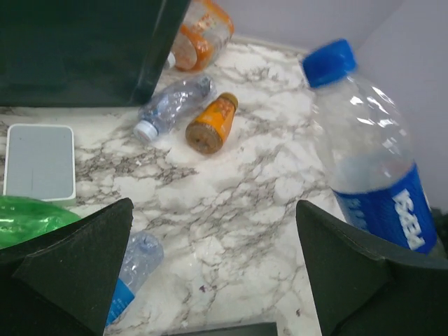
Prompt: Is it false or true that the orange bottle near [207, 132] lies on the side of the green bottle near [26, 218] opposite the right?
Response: false

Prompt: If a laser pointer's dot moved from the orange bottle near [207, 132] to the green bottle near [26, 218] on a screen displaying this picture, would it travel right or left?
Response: left

